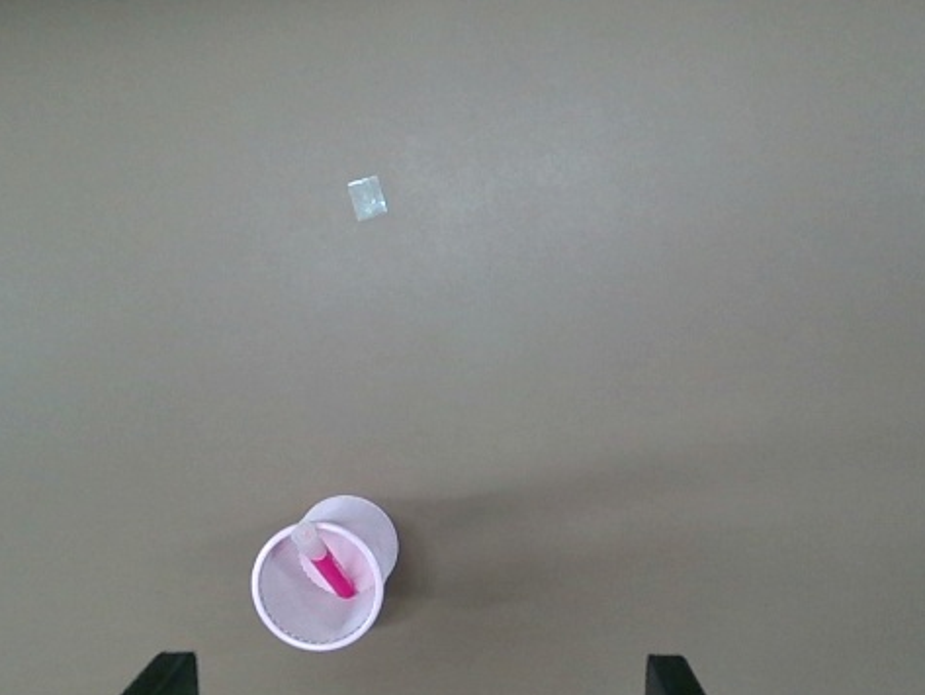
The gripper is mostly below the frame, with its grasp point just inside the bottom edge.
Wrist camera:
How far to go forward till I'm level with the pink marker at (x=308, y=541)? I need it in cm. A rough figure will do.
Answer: 34
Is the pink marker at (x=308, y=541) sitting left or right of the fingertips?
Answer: left
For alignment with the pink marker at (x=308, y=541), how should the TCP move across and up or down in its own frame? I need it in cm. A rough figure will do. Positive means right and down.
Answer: [-10, 7]
